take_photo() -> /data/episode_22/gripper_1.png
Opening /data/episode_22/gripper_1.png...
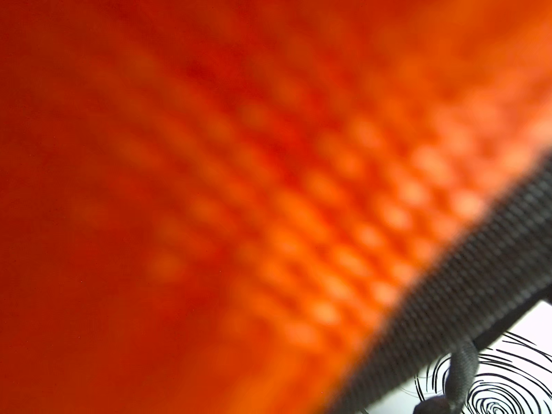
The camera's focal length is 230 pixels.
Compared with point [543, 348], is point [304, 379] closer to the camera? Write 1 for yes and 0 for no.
1

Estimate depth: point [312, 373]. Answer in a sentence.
I'd estimate 6.2 centimeters.

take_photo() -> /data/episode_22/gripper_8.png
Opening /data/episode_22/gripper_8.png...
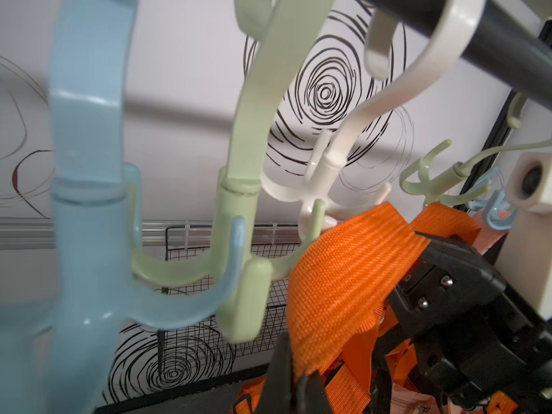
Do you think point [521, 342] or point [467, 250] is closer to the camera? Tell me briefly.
Point [521, 342], it seems.

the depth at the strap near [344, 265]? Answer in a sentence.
It's 9.7 centimeters away.

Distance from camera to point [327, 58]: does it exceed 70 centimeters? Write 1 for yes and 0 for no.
0

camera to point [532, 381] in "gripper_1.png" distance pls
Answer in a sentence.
It's about 41.8 centimeters away.

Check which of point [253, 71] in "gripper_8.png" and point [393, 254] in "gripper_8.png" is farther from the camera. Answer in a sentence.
Point [393, 254] in "gripper_8.png" is further away.

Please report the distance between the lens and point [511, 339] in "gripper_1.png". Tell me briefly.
Looks like 43.3 centimeters.

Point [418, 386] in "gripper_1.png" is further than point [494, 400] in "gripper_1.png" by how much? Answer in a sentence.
My estimate is 9.3 centimeters.

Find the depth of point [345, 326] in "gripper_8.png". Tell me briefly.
Approximately 8.1 centimeters.

